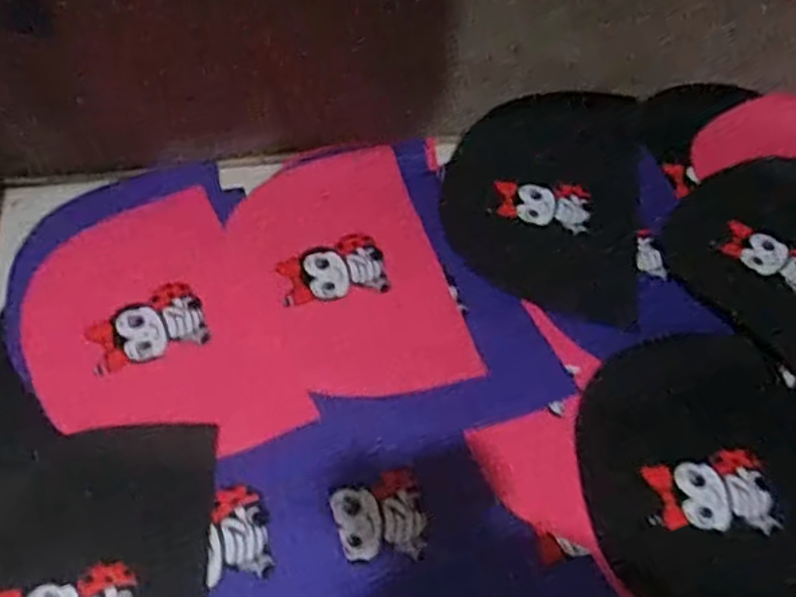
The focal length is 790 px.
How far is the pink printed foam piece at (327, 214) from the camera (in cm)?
75.3
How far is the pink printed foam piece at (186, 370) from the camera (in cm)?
70.1
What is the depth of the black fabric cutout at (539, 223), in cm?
81.9
